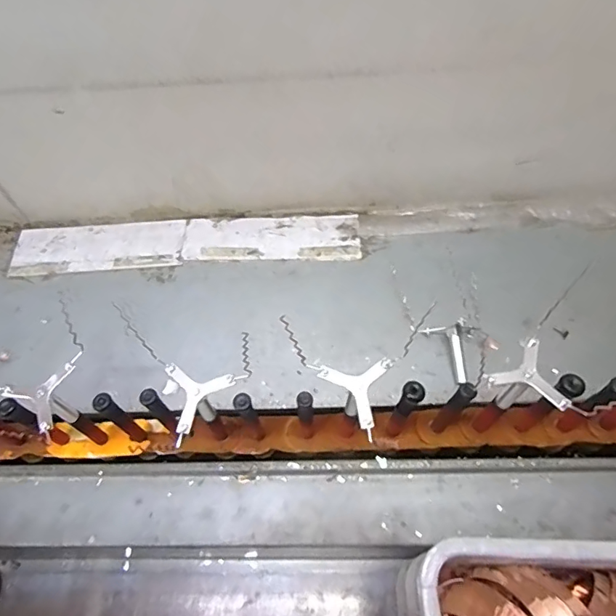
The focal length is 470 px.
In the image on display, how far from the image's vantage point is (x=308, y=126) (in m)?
0.660

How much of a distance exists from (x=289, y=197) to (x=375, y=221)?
0.155 metres

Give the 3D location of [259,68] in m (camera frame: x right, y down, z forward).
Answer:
(-0.063, -0.307, 0.585)

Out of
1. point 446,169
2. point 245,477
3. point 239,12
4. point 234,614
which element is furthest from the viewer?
point 446,169

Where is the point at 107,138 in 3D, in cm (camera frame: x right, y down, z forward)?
(-30.3, -25.6, 67.8)

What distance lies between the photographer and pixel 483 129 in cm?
70.1

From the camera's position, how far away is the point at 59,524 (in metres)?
0.576

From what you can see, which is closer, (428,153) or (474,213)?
(428,153)

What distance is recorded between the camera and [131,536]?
57.5cm

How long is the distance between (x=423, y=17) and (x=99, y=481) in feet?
2.278

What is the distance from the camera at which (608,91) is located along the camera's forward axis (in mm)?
671

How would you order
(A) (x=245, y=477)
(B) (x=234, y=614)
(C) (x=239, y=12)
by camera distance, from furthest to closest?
(B) (x=234, y=614), (A) (x=245, y=477), (C) (x=239, y=12)

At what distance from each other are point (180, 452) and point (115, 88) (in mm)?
490

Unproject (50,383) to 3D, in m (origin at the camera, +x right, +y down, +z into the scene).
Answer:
(-0.259, 0.075, 0.463)

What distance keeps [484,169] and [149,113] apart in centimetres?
52.0

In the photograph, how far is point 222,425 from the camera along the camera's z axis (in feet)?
2.011

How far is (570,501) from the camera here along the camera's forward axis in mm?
605

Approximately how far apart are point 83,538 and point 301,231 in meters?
0.536

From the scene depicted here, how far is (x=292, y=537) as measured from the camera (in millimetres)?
583

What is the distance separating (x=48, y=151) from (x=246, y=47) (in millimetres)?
350

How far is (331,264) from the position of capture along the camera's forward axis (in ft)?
2.522

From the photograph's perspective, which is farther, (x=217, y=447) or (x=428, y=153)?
(x=428, y=153)

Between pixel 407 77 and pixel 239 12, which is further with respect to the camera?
pixel 407 77
